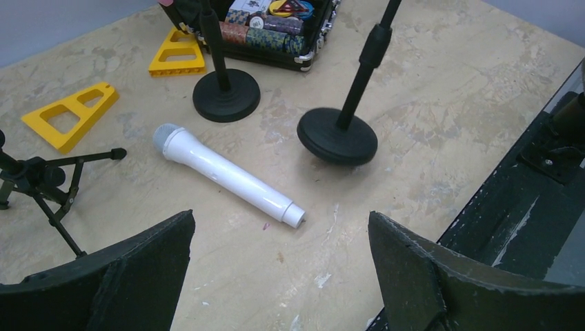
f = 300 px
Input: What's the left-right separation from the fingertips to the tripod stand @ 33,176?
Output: 27.0 cm to the left
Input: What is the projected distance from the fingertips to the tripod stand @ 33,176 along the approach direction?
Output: 12.0 cm
